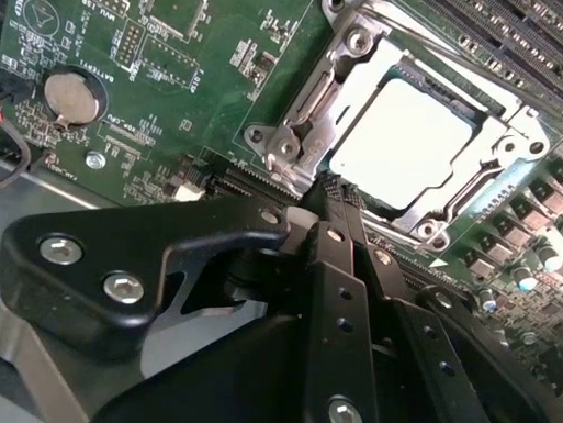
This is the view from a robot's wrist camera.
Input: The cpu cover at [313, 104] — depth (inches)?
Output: 6.2 inches
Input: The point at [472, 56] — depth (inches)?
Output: 5.9 inches
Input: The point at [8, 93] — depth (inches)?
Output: 6.3 inches
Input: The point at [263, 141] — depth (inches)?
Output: 6.8 inches
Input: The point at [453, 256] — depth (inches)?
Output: 7.8 inches
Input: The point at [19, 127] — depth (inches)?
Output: 7.2 inches
